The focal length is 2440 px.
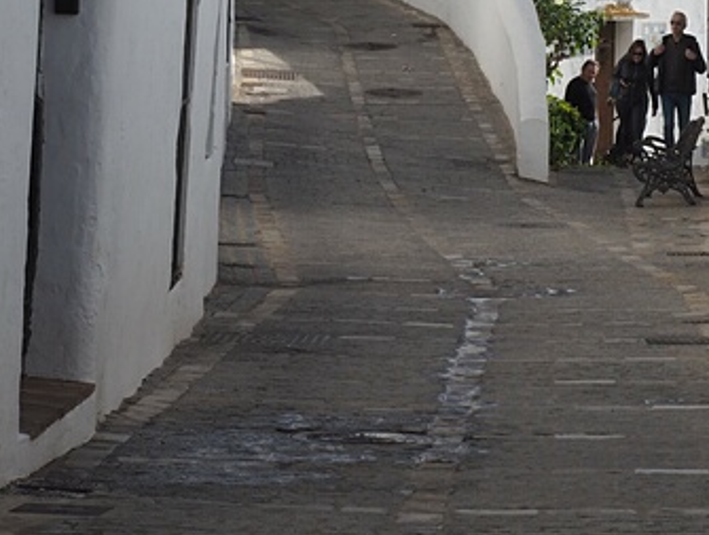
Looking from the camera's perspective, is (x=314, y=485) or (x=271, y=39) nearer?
(x=314, y=485)

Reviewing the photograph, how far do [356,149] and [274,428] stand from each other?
13.3 meters

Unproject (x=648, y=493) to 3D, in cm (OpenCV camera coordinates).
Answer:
(128, 98, 1063)

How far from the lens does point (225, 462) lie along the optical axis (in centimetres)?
1152

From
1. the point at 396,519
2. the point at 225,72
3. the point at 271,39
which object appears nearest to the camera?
the point at 396,519

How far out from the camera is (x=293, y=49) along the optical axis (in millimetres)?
30546

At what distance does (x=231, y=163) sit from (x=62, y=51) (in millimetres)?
12198

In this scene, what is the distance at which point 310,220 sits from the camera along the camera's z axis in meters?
21.8

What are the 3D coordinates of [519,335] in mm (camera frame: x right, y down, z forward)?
(1074, 441, 15910)

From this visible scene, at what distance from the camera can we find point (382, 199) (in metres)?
23.3

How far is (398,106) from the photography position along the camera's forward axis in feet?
91.7

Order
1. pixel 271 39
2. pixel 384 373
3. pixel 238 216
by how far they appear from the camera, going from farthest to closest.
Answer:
pixel 271 39 → pixel 238 216 → pixel 384 373

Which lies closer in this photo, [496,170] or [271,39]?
[496,170]

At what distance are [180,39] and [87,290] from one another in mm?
2611

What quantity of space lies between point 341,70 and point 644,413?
17.1 m

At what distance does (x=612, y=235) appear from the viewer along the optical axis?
22151 mm

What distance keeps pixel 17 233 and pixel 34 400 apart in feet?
4.06

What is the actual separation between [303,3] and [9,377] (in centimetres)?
2406

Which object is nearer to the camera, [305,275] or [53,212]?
[53,212]

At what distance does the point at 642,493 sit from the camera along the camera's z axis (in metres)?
10.6

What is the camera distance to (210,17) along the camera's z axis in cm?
1611

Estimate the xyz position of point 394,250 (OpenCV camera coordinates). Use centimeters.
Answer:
(34, -14, 2052)

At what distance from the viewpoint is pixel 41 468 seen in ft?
36.8
